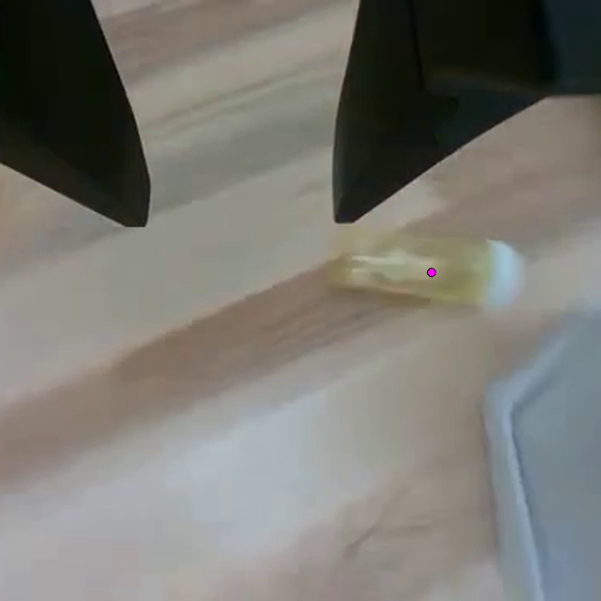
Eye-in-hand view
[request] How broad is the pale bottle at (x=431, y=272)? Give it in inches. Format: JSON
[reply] {"result_in": 1.1}
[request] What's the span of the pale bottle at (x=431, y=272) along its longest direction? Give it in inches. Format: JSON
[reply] {"result_in": 3.1}
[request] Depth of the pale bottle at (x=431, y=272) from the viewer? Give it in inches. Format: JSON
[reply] {"result_in": 8.9}
